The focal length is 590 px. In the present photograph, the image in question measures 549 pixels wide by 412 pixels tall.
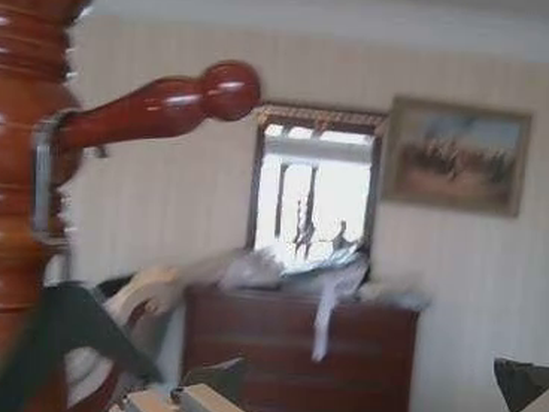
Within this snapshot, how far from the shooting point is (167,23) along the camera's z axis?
3452 millimetres

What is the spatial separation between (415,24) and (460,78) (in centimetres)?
39.9

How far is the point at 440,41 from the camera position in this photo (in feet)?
10.958

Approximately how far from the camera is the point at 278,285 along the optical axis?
2.989m

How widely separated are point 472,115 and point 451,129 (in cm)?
14.4

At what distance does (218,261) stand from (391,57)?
4.976 ft

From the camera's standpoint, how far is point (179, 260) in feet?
11.205

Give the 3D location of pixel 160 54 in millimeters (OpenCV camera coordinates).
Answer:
(-636, -852, 3452)

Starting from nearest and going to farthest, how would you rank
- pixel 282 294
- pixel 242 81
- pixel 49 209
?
pixel 242 81 < pixel 49 209 < pixel 282 294

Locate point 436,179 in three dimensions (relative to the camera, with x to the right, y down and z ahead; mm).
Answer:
(932, -151, 3326)

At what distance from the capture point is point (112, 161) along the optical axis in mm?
3453

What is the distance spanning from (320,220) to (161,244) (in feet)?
2.991

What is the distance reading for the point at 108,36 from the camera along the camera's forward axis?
347.5cm

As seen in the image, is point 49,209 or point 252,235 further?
point 252,235

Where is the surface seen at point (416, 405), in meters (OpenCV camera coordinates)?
(0.836, 1.173, 3.339)

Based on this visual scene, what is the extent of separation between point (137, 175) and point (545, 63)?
242.5 centimetres

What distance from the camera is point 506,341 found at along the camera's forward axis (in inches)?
130.28

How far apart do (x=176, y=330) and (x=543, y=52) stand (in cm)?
262.8

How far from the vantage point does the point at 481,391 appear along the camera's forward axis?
3.316 meters

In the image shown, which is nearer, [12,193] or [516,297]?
[12,193]

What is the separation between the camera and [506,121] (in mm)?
3301

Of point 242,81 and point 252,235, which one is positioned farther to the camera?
point 252,235

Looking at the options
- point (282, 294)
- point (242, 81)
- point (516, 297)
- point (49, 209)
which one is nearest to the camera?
point (242, 81)
